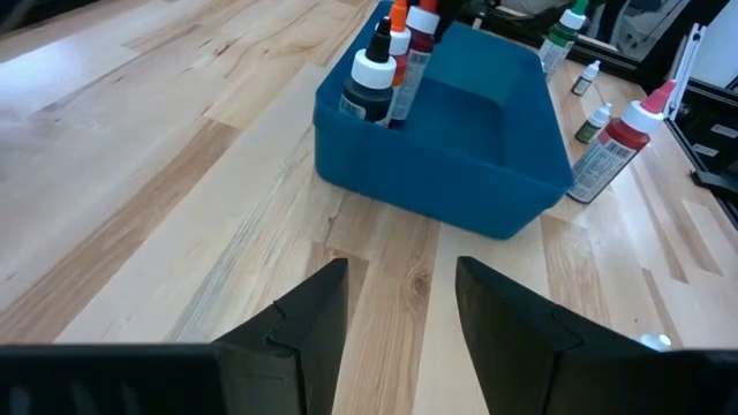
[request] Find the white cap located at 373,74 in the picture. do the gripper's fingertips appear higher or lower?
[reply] lower
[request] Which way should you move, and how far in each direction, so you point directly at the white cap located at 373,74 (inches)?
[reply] left by 0.4 inches / up by 2.2 inches
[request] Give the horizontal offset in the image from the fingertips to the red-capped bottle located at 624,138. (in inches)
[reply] right by 7.9 inches
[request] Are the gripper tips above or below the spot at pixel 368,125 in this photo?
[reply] below
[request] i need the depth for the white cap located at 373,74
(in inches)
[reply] approx. 9.1 inches
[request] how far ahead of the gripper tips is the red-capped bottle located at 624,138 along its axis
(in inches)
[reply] approx. 8.5 inches
